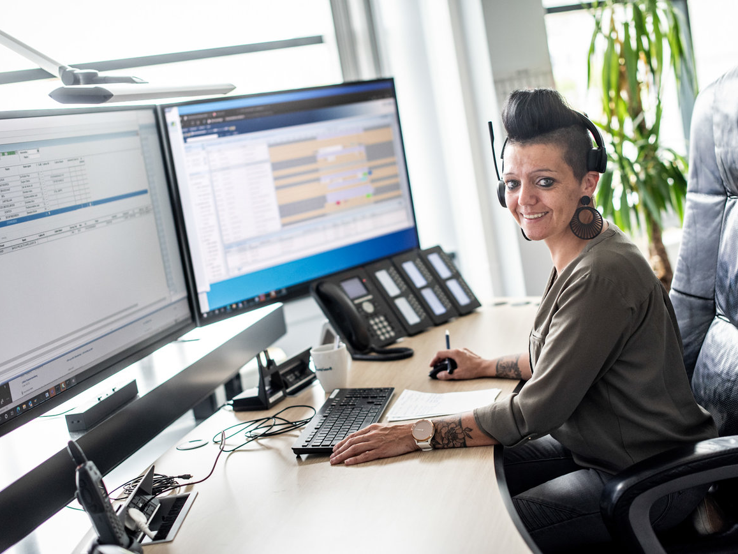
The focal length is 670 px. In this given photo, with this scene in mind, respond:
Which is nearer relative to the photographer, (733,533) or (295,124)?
(733,533)

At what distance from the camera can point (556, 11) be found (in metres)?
3.63

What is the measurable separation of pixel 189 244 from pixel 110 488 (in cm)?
57

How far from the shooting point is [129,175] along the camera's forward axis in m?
1.41

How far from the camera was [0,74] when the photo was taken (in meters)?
2.17

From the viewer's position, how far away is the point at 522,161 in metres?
1.28

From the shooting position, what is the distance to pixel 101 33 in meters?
2.37

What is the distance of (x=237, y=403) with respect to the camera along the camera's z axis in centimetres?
155

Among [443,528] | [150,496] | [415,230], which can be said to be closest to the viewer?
[443,528]

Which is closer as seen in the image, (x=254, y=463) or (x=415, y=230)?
(x=254, y=463)

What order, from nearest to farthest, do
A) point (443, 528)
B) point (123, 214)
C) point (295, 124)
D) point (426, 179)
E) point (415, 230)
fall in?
point (443, 528) → point (123, 214) → point (295, 124) → point (415, 230) → point (426, 179)

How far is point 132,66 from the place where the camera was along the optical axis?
248 centimetres

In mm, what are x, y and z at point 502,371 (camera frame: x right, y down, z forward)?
(308, 217, 1535)

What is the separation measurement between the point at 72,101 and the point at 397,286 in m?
1.03

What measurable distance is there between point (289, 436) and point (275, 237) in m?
0.61

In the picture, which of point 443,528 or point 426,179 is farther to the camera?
point 426,179

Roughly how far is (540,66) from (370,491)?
7.85 feet

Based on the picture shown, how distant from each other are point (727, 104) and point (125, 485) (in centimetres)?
137

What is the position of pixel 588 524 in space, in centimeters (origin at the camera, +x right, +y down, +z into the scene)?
(38, 43, 116)

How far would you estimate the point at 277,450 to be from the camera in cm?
129

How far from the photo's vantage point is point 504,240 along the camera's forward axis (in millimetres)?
3052

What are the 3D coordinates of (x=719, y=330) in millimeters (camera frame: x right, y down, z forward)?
(705, 107, 1327)

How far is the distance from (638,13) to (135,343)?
2.63 metres
